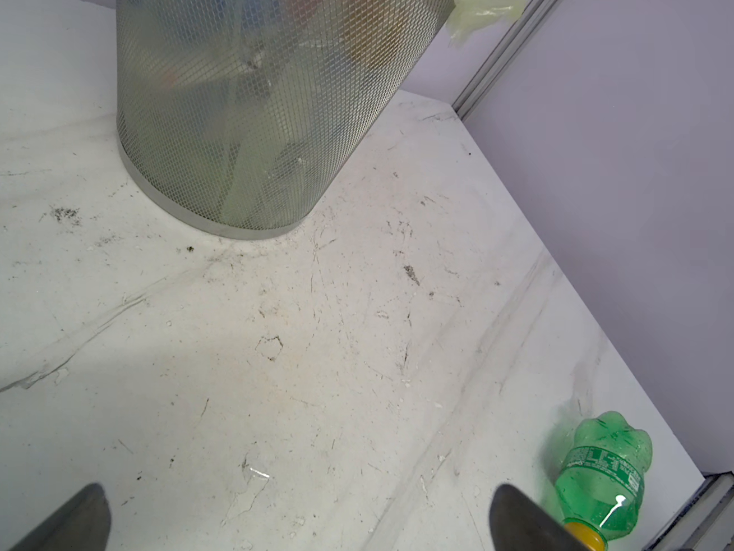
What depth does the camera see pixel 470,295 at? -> 51.0 cm
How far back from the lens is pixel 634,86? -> 68.3 cm
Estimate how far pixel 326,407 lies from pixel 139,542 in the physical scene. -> 15.6 cm
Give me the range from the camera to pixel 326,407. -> 31.1 cm
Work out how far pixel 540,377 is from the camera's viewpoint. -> 49.7 cm
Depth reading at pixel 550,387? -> 49.6 cm
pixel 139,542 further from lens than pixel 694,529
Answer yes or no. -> no
